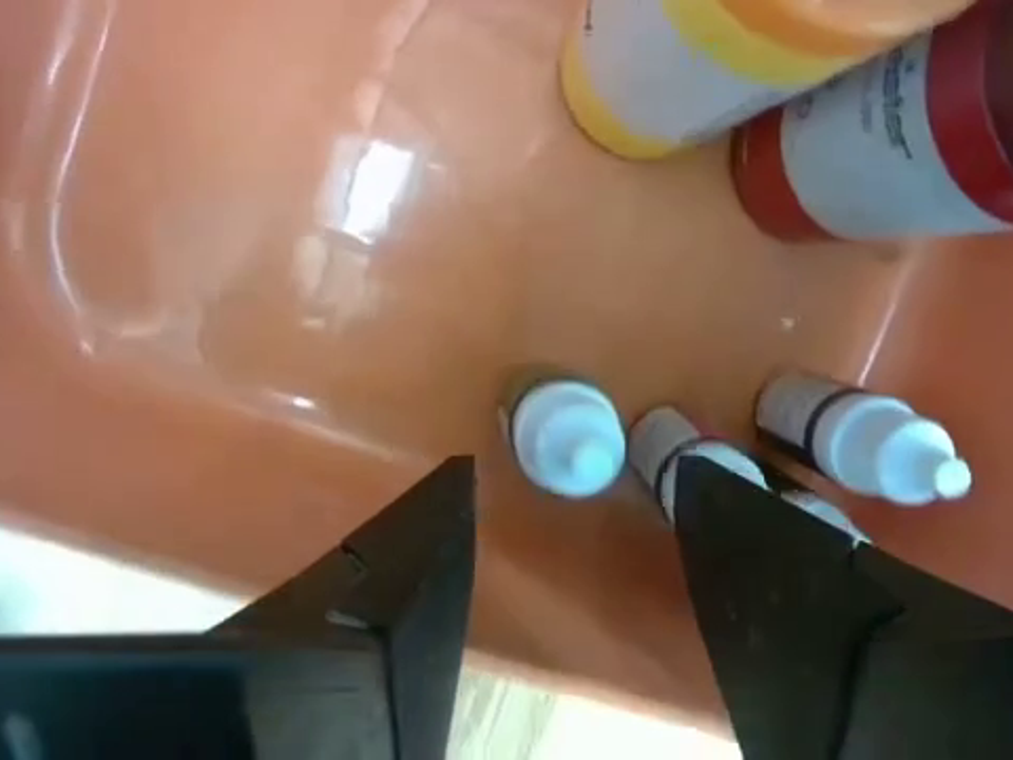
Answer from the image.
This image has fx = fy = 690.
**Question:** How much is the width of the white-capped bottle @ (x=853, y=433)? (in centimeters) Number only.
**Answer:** 1.7

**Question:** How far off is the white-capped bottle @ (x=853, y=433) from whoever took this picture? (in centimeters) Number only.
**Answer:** 11.9

